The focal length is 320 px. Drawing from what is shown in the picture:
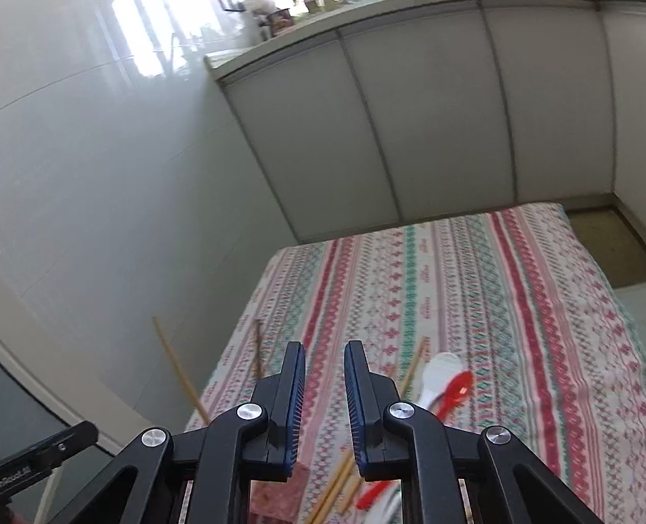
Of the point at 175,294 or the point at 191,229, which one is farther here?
the point at 191,229

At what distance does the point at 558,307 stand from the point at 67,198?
79.7 centimetres

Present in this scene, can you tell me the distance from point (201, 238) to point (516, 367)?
72.2 cm

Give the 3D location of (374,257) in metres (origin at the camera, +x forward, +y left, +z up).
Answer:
(0.562, -0.091, 0.008)

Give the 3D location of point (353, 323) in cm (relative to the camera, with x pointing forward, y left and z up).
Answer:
(45.8, -4.4, -9.1)

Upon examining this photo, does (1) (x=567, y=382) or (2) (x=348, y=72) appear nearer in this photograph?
(1) (x=567, y=382)

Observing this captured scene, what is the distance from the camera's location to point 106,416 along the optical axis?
1.082 ft

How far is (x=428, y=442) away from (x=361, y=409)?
0.02 meters

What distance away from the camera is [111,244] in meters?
0.52

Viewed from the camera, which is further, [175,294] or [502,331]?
[175,294]

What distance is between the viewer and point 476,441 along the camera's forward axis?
64mm

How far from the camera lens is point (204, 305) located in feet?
2.41

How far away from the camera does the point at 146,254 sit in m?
0.59

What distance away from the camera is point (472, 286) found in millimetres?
423

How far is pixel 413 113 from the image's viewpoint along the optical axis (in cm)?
81.3

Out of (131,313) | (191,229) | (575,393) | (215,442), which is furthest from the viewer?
(191,229)

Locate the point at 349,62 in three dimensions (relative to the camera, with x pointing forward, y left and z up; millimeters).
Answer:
(759, -72, 560)

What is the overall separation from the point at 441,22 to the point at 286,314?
826 millimetres

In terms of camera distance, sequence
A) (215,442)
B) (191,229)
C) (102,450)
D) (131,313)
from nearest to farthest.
(215,442) < (102,450) < (131,313) < (191,229)

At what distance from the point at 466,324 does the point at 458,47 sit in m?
0.74

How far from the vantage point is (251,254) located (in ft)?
3.12

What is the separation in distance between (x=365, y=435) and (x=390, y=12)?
925mm

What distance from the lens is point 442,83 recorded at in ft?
2.41
